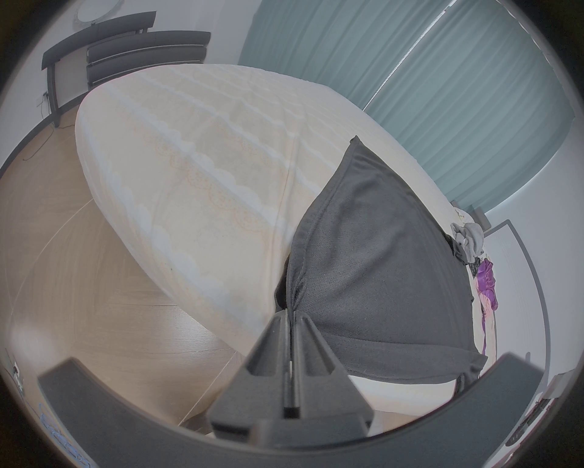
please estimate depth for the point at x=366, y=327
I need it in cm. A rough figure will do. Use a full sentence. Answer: The depth of the point at x=366, y=327 is 12 centimetres.
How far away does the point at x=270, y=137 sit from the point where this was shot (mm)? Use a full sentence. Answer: From where the picture was taken, the point at x=270, y=137 is about 196 millimetres away.
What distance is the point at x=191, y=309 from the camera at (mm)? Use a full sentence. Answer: The camera is separated from the point at x=191, y=309 by 105 millimetres.
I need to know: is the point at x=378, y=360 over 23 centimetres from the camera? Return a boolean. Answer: False
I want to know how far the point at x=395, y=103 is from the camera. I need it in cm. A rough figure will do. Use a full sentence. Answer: From the lens, the point at x=395, y=103 is about 96 centimetres away.
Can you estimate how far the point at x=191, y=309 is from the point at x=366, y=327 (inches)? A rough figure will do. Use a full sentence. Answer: As the crow flies, the point at x=366, y=327 to the point at x=191, y=309 is 6 inches.
